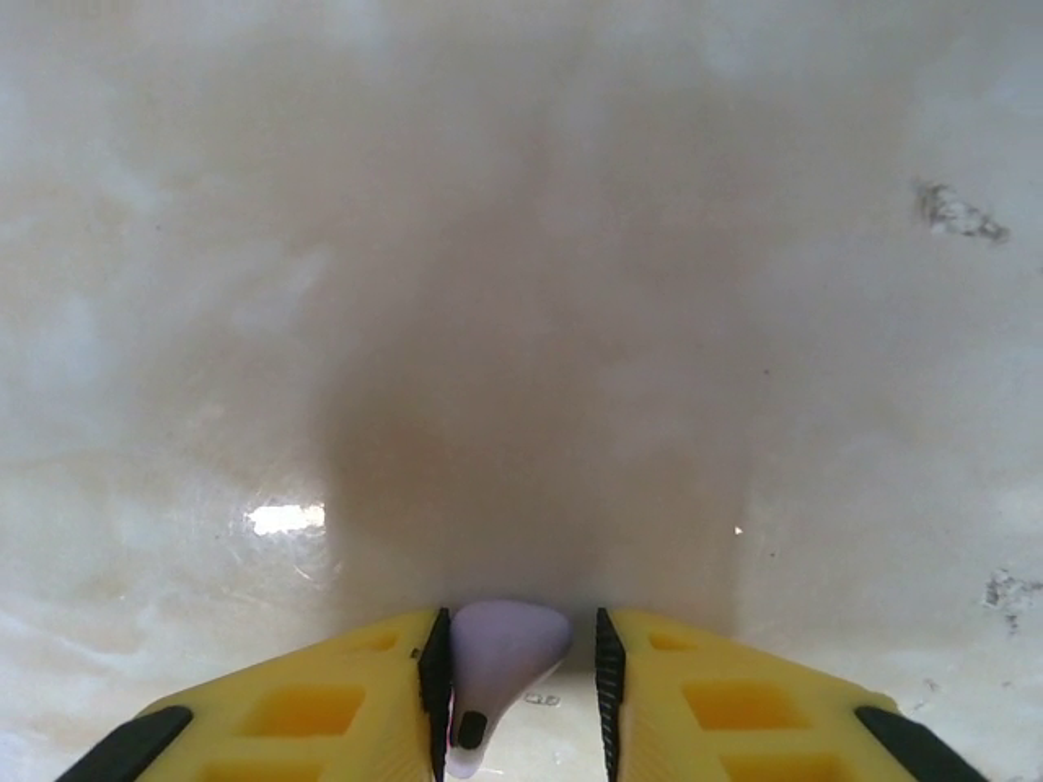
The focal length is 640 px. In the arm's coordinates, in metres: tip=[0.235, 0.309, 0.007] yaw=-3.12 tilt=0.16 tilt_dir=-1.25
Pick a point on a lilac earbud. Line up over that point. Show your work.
Lilac earbud: at (509, 644)
Spot straight below the gripper: (526, 639)
Error right in the image ≈ -0.002 m
Error up in the image ≈ 0.004 m
Image right, in the arm's axes = (cos(yaw), sin(yaw)) = (cos(-3.12), sin(-3.12)) = (-1.000, -0.022)
Image up, in the arm's axes = (-sin(yaw), cos(yaw)) = (0.022, -1.000)
Move = error right × image right + error up × image up = -0.002 × (-1.000, -0.022) + 0.004 × (0.022, -1.000) = (0.002, -0.004) m
Goal = tip + move = (0.235, 0.309) + (0.002, -0.004) = (0.237, 0.305) m
Length of the move = √(0.002² + (-0.004)²) = 0.004 m
Lined up to begin with (within 0.02 m)? 0.004 < 0.02, so yes
